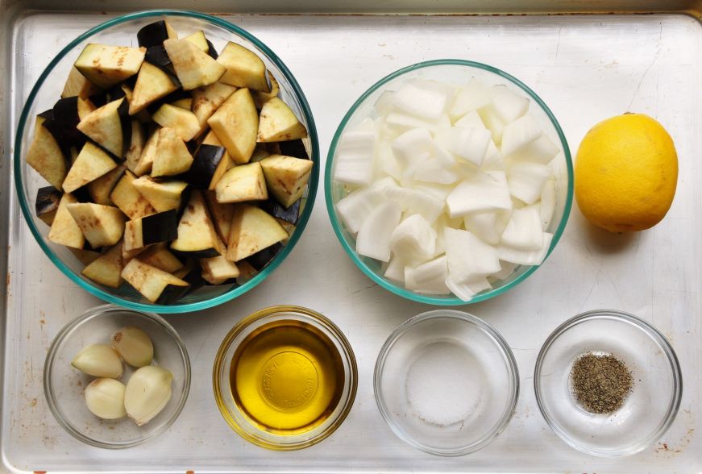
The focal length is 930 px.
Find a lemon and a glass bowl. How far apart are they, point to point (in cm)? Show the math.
Lemon: pixel (626, 173), depth ≈ 59.5 cm
Glass bowl: pixel (52, 94), depth ≈ 60.3 cm
Difference across the image ≈ 37.1 cm
Depth difference = 60.3 - 59.5 = 0.8 cm
Straight-line distance = √(difference across the image² + depth difference²) = √(37.1² + 0.8²) = 37.1 cm
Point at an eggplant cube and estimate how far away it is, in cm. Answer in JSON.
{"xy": [47, 155], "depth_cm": 56.8}
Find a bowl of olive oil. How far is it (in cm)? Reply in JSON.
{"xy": [285, 377], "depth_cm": 65.0}
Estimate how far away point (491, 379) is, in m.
0.654
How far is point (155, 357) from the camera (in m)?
0.644
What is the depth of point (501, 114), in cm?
59.1
